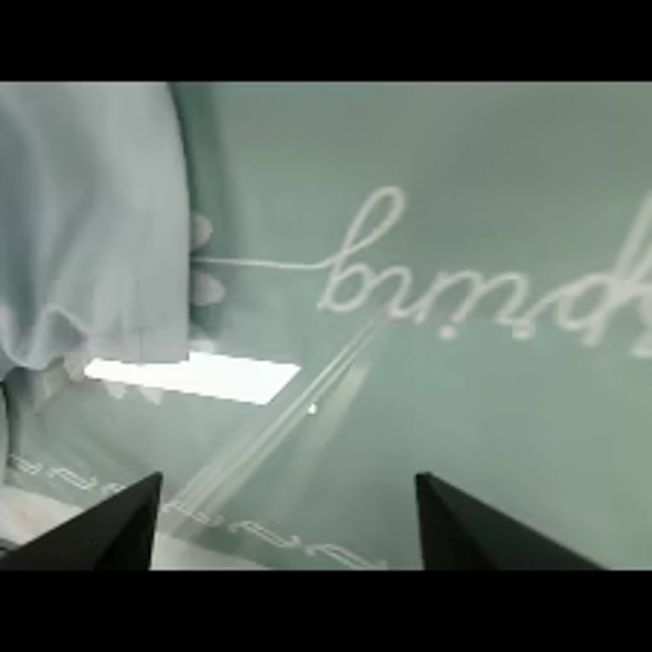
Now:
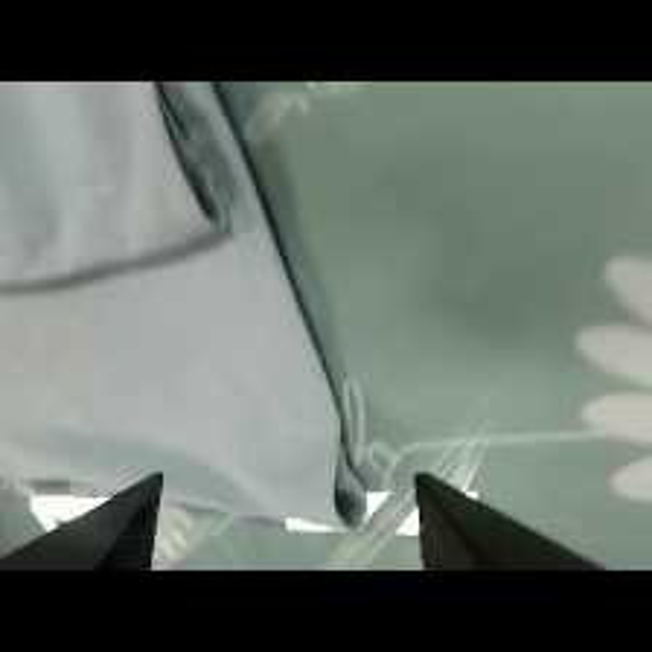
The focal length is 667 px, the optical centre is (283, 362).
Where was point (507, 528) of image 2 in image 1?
on the gripper
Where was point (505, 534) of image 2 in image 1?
on the gripper
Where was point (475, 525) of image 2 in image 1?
on the gripper
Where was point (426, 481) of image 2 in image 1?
on the gripper
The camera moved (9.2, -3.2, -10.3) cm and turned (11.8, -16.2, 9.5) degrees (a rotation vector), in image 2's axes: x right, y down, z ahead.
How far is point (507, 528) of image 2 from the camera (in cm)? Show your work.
In image 1: it moves with the camera, so can't triangulate
Estimated depth: about 15.2 cm
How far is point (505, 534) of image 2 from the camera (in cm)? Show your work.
In image 1: it moves with the camera, so can't triangulate
Estimated depth: about 14.9 cm
